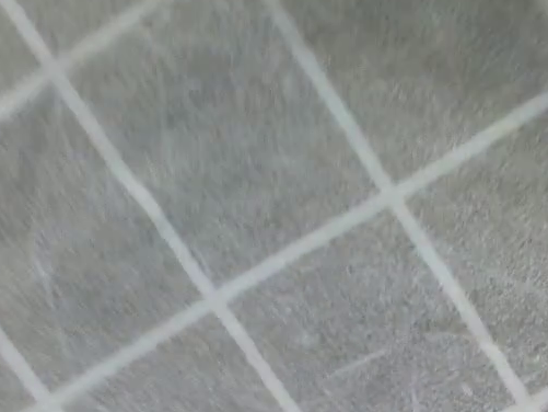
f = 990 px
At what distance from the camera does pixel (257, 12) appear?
I'd say 0.168 metres.
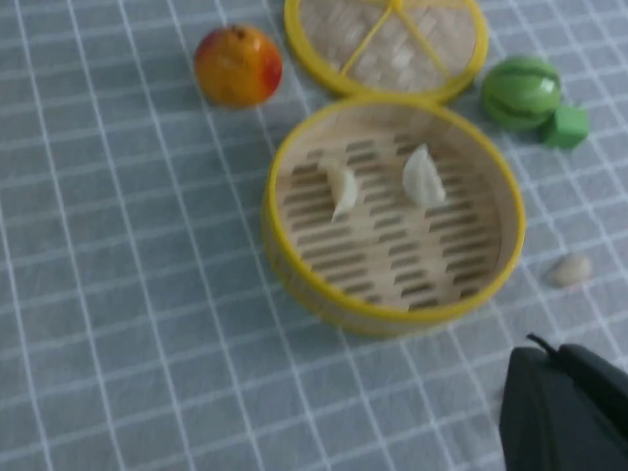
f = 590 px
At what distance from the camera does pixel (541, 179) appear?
I'd say 0.603 metres.
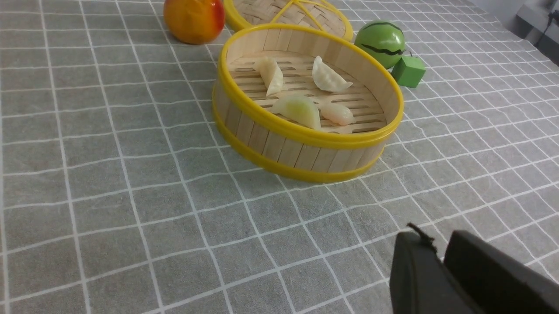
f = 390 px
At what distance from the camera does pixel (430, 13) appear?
I'd say 0.913 metres.
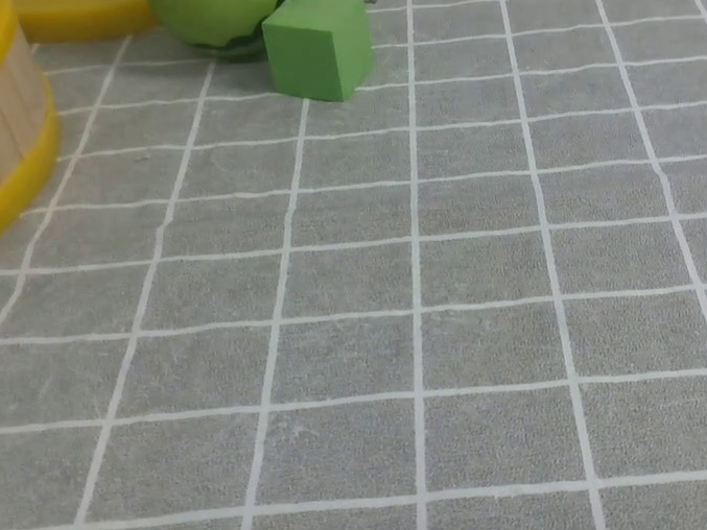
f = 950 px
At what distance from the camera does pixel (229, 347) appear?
I'd say 0.324 metres.
